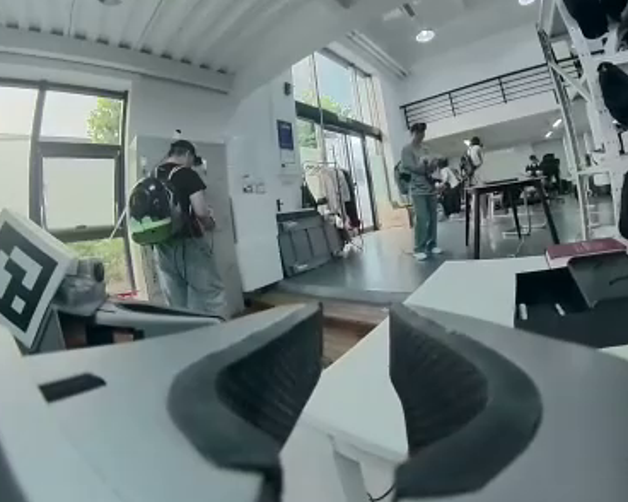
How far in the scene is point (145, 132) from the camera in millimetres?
2246

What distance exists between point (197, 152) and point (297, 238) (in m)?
1.517

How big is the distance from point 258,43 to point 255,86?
518 mm

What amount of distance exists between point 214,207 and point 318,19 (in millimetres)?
2040

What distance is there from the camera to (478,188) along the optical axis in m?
1.748

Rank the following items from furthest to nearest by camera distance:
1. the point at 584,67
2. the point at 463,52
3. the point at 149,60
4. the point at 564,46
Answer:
the point at 463,52, the point at 564,46, the point at 149,60, the point at 584,67

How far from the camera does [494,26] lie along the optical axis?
11.862 feet

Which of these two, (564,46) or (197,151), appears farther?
(564,46)

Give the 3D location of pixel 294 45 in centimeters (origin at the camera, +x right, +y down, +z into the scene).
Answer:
(-26.3, -196.7, 199.5)

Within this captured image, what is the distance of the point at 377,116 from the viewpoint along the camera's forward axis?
5.677 m

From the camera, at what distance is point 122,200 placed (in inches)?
94.50

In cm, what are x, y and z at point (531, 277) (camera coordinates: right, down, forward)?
(48.5, 9.0, 47.7)

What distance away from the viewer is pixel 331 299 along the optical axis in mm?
2405

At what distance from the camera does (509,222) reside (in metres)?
3.424

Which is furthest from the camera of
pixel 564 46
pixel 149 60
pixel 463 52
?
pixel 463 52

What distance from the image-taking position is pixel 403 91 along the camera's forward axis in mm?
6005

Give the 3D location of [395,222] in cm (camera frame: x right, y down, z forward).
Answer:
(184.1, -59.8, 567.5)

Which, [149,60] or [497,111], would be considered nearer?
[149,60]

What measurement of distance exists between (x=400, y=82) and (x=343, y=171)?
4.240 metres

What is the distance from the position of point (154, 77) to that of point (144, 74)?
12.1 cm

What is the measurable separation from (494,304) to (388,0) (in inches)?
87.06

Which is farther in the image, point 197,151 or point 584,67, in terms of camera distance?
point 197,151

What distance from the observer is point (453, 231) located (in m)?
3.890
